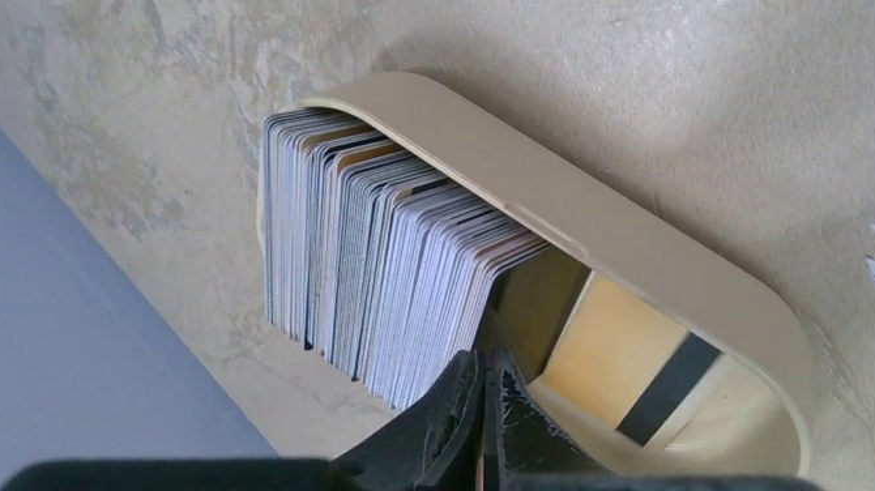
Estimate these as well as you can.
[request] The card holder located at (660, 345): left or right of the hand?
[reply] The answer is right.
[request] Distance from the jaw tips to the card holder located at (660, 345) along the approach axis, in mm?
[reply] About 31 millimeters, forward only.
